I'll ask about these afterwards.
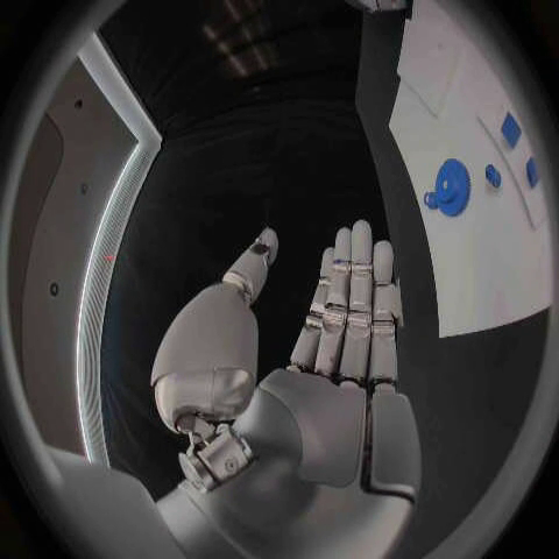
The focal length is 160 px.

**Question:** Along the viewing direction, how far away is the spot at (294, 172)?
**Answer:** 531 millimetres.

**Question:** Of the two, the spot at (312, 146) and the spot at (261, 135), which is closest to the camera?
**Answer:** The spot at (312, 146).

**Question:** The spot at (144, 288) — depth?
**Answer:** 616 millimetres.

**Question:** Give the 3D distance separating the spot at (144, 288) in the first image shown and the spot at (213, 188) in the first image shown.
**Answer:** 517 millimetres.

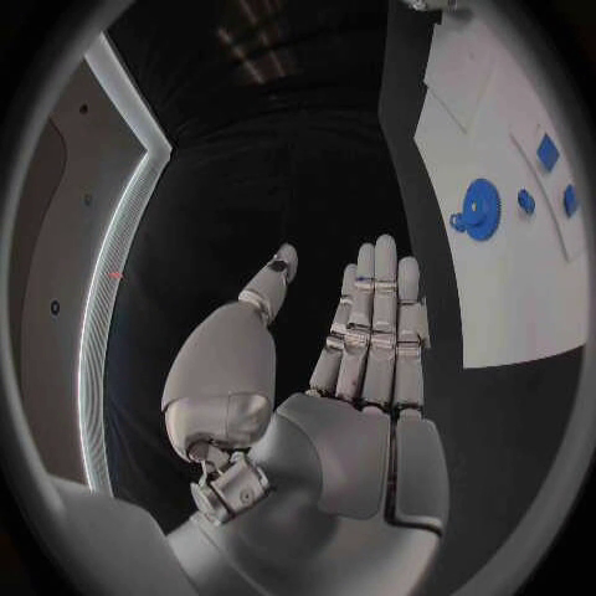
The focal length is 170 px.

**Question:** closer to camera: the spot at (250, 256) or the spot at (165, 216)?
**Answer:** The spot at (250, 256).

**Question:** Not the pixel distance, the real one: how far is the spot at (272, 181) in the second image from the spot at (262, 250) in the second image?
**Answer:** 247 millimetres.

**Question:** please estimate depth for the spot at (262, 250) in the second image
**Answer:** 526 millimetres.

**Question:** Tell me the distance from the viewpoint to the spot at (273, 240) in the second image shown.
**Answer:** 525 millimetres.

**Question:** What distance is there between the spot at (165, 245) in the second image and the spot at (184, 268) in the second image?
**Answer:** 261 millimetres.

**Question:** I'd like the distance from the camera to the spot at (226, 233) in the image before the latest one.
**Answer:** 550 millimetres.

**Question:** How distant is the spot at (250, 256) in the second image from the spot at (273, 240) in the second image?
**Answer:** 88 millimetres.

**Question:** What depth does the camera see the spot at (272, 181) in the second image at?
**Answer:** 595 millimetres.

